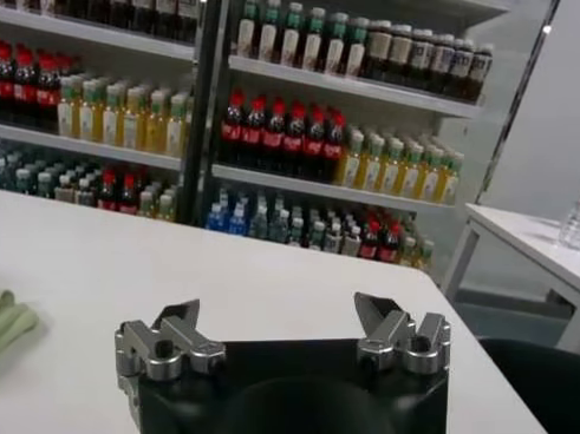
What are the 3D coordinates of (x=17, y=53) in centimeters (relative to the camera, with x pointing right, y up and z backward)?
(-92.1, 55.2, -127.0)

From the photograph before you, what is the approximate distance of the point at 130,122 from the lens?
4.236 ft

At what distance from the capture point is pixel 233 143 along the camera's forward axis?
52.89 inches

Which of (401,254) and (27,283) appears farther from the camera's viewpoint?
(401,254)

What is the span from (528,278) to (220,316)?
7.715ft

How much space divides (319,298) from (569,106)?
1990mm

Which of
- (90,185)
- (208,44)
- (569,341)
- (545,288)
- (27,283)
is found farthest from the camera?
(545,288)

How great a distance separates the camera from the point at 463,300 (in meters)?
2.302

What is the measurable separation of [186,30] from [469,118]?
3.284 ft

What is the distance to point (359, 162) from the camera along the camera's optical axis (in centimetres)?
139.4

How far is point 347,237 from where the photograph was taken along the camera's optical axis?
1.449 metres

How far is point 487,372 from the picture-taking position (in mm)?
464

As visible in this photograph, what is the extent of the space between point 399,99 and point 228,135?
58.3cm

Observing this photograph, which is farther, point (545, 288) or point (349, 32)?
point (545, 288)

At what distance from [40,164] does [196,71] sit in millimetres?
749

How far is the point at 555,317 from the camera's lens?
2377 mm

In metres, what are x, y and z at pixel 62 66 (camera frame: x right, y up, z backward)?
(-0.776, 0.512, -1.290)

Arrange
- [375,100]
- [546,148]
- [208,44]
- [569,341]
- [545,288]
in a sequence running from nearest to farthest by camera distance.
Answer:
[569,341] < [208,44] < [375,100] < [546,148] < [545,288]

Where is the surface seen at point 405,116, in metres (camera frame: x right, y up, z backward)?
(0.485, 0.425, -1.678)

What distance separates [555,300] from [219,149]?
217.3cm

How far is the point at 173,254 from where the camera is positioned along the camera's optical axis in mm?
559

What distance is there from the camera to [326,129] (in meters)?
1.369
